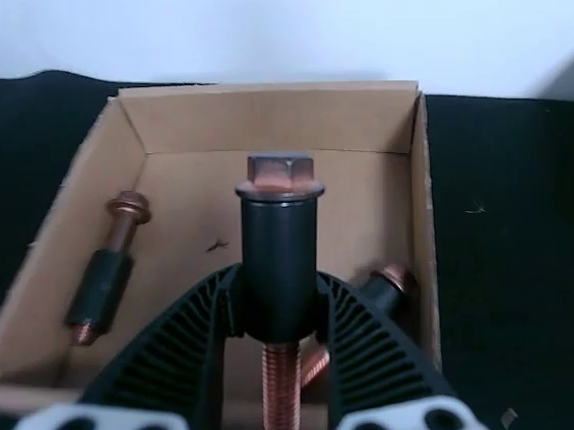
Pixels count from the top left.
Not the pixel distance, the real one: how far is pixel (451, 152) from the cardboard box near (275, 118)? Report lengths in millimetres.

94 mm.

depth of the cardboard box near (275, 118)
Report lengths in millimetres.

229 mm.

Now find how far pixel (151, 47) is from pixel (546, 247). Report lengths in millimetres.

240 mm.

